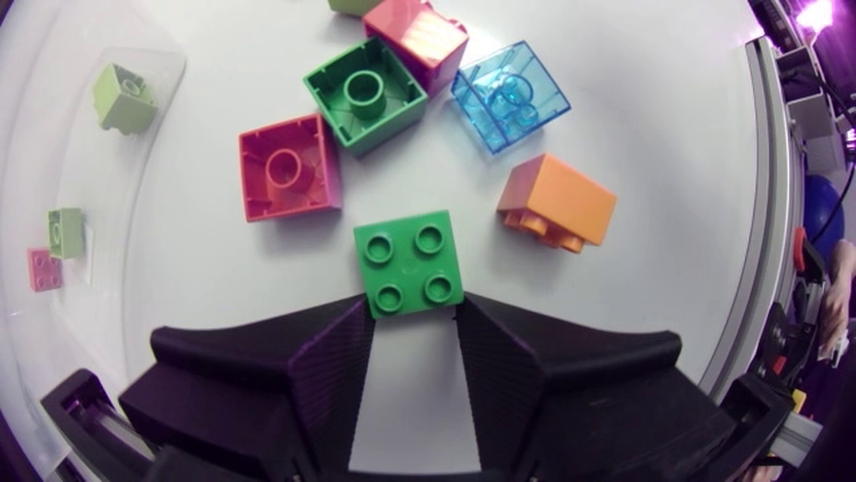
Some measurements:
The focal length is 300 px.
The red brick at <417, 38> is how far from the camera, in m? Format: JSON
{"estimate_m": 0.086}
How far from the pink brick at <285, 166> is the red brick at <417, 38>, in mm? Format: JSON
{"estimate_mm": 63}
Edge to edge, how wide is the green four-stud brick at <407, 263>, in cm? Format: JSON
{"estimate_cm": 3.2}
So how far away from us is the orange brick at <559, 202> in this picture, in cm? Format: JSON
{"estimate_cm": 8.7}
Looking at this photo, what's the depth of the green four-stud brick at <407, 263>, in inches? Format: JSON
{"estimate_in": 3.8}
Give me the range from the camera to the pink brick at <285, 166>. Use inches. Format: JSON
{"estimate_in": 3.9}
